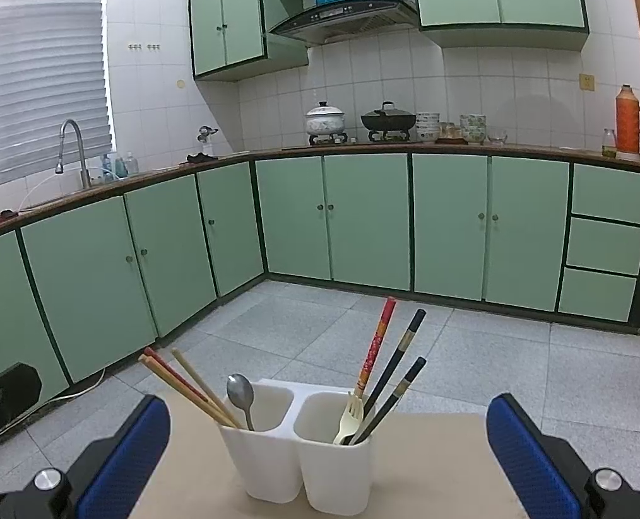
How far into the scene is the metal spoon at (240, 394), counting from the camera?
Depth: 37.3 cm.

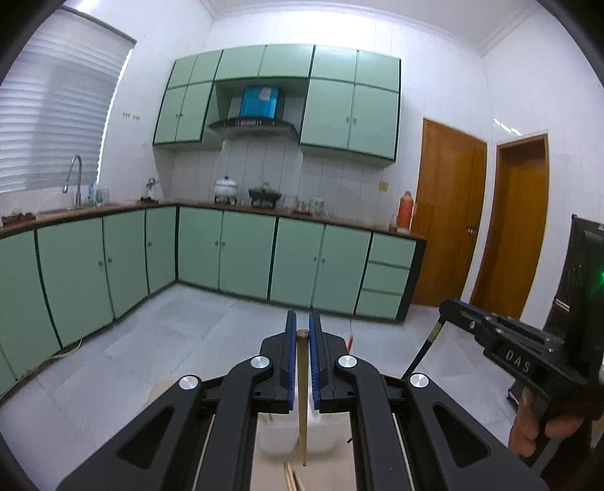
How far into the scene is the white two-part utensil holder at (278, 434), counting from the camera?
Depth: 27.4 cm.

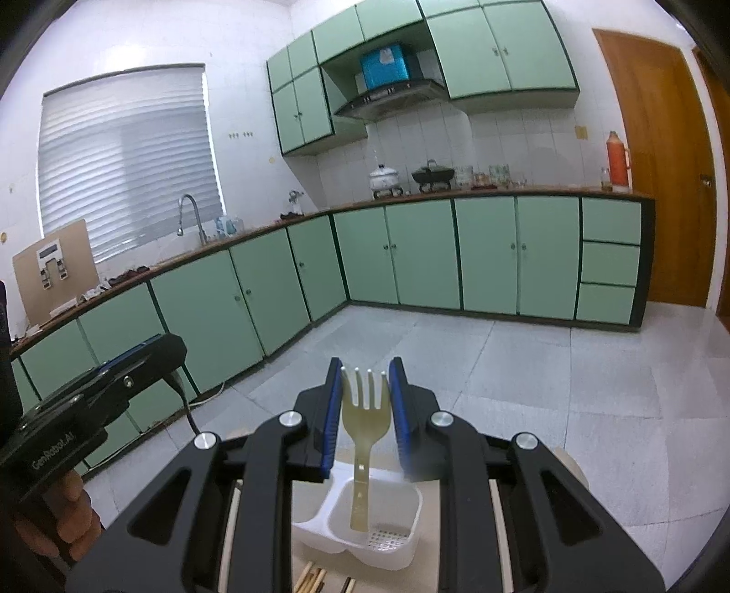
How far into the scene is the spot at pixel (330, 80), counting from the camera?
Depth: 168.1 cm.

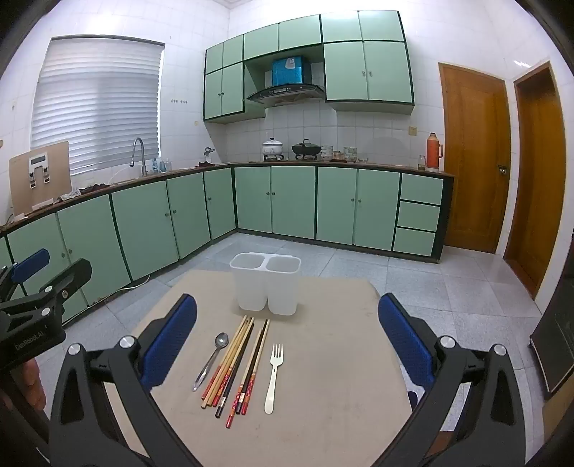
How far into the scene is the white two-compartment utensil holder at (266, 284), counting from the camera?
Depth: 46.4 cm.

